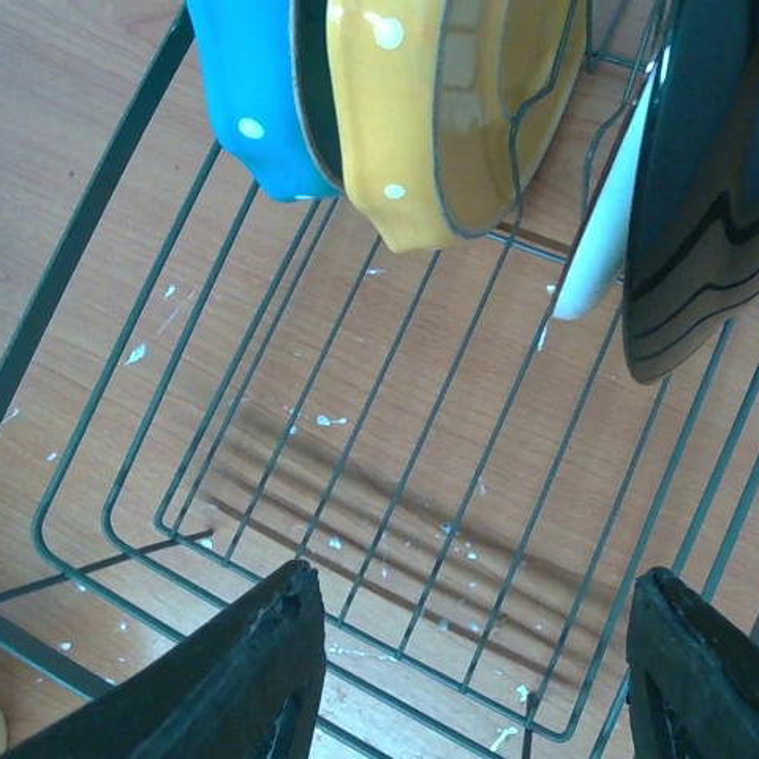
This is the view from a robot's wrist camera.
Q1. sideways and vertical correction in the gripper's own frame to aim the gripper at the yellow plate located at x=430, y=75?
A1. left by 1.4 cm / up by 6.8 cm

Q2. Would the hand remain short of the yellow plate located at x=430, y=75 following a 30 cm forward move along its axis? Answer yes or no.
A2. no

